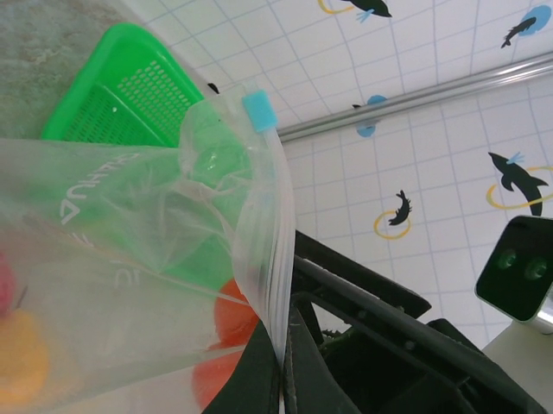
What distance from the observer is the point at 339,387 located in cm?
5.7

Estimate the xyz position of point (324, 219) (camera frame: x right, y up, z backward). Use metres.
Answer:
(0.122, -0.027, -0.848)

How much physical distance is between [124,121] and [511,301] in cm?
48.7

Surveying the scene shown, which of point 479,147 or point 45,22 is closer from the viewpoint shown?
point 45,22

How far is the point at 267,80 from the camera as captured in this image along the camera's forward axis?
743mm

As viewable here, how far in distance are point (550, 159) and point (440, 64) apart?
295 millimetres

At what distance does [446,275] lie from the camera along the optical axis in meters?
0.702

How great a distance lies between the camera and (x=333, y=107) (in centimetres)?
84.6

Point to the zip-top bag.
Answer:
(130, 241)

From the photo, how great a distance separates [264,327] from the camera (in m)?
0.079

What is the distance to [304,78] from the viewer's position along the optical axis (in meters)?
0.741

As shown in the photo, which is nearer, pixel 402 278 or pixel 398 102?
pixel 402 278

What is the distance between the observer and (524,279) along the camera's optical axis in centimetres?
13.1

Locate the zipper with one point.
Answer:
(263, 224)

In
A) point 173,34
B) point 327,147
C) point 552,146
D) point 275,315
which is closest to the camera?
point 275,315

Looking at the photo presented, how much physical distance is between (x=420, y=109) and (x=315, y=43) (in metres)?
0.323

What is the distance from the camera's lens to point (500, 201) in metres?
0.693

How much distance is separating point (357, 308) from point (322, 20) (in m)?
0.619

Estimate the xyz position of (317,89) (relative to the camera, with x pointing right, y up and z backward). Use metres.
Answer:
(0.097, 0.275, -0.778)
